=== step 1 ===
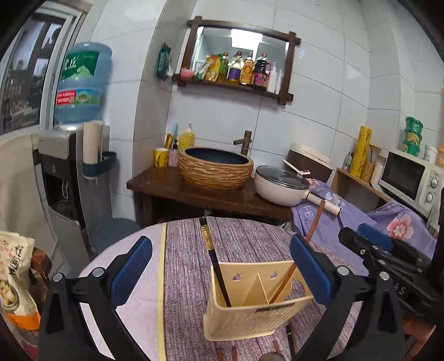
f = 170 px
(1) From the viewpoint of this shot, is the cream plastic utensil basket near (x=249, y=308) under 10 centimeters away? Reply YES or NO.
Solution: NO
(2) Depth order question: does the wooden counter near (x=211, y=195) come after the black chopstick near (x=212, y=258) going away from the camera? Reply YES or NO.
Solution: YES
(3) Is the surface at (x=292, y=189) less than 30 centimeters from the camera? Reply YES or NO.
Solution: NO
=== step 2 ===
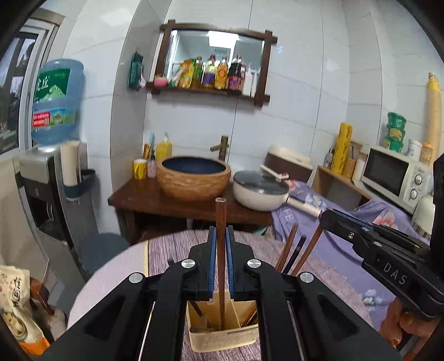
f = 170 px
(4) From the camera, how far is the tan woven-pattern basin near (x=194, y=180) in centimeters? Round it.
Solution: roughly 70 centimeters
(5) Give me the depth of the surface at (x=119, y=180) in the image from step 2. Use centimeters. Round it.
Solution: roughly 78 centimeters
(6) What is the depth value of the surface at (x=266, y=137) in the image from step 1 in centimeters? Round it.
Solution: roughly 106 centimeters
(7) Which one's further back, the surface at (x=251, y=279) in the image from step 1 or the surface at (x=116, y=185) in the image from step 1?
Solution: the surface at (x=116, y=185) in the image from step 1
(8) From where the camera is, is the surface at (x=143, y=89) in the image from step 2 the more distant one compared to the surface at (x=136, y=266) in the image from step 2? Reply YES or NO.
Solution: YES
